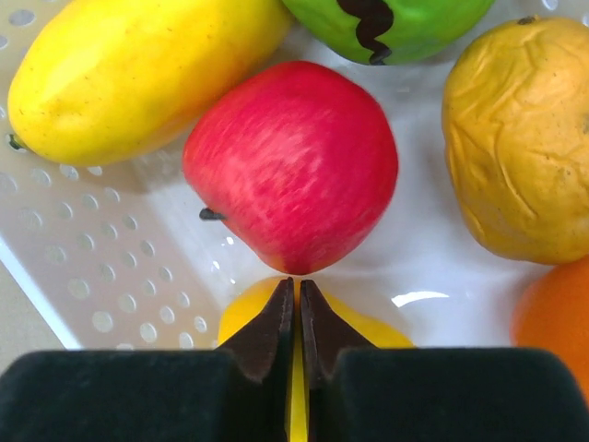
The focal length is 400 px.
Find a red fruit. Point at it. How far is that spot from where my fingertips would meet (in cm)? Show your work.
Where the fingertips would meet: pixel (297, 298), depth ≈ 14.8 cm
Red fruit: pixel (290, 156), depth ≈ 11.1 cm
Forward = object depth − fingertip depth = 11.1 − 14.8 = -3.7 cm
Right of the fingertips ≈ -0.1 cm
Down from the fingertips ≈ -4.6 cm
Distance = √(forward² + right² + down²) = √((-3.7)² + (-0.1)² + (-4.6)²) = 5.9 cm
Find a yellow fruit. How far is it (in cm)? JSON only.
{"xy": [543, 128], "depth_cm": 11.5}
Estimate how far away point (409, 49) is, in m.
0.122
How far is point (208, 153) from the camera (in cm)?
11.9
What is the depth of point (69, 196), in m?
0.163
